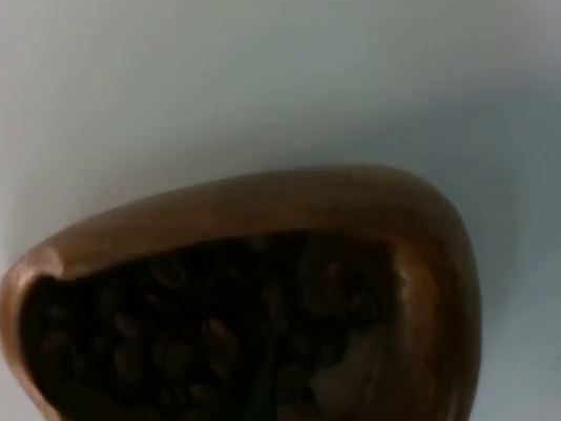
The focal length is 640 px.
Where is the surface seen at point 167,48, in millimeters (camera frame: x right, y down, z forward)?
(-24, -34, 136)

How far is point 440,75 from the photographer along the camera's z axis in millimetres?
131

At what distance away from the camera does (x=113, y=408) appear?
0.14 m

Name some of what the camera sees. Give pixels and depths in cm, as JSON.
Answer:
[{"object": "cup", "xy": [420, 267], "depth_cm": 11.8}]

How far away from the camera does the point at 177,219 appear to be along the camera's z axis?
12.0 cm

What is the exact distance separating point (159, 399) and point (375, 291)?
0.05m

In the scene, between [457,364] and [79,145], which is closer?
[457,364]

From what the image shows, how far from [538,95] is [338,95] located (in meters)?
0.04

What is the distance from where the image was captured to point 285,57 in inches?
5.27

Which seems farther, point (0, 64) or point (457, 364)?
point (0, 64)

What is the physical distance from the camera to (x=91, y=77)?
13.9cm

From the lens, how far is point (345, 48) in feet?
0.43

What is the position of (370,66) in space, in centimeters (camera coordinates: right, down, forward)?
(1.8, -3.0, 13.2)

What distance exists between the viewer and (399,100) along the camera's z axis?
0.13 meters

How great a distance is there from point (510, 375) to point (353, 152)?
61 mm

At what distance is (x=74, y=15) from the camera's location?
5.40 inches

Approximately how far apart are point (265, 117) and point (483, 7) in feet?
0.16
